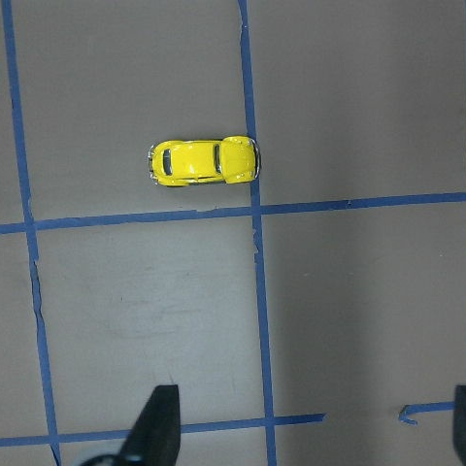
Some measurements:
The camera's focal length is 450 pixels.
Aiming the end effector at the car at pixel (205, 161) requires, in the camera image, a move up.
Compared with the fingertips, the car at pixel (205, 161) sits off to the side by 8.7 centimeters to the left.
The approach depth from the fingertips to the car at pixel (205, 161) is about 29.5 centimeters.
